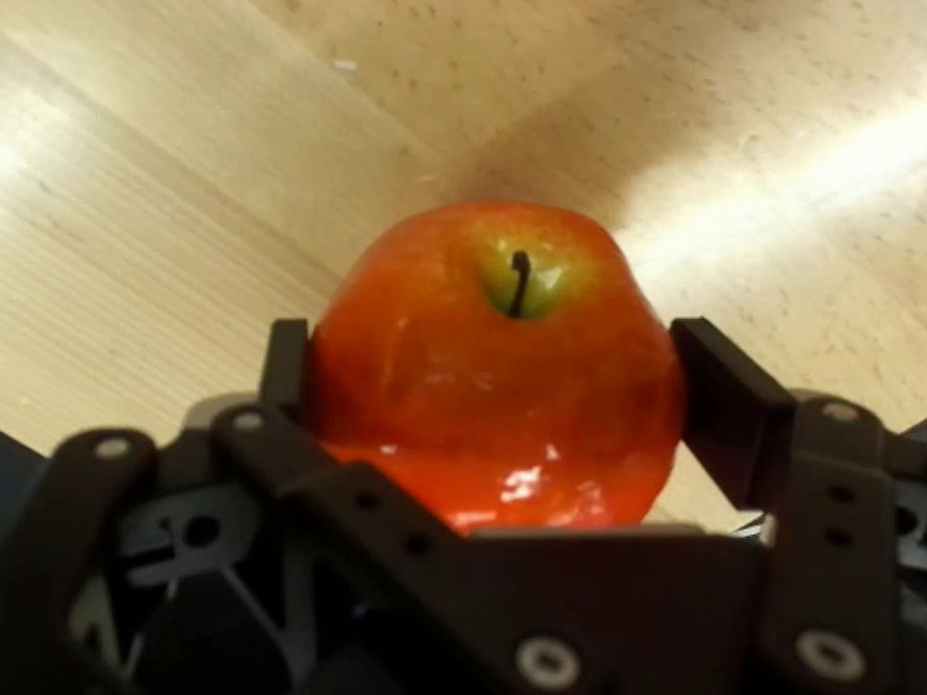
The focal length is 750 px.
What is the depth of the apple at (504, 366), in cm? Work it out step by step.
Real size ≈ 6.9 cm
Edge pixels: (309, 366), (678, 366)
Size in the image = 678 - 309 = 369 px
Distance from the camera = focal length * real size / size in the image = 750 * 6.9 / 369 = 14.0 cm
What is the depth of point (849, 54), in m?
0.159
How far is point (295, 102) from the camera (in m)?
0.180
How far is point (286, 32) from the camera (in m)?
0.171
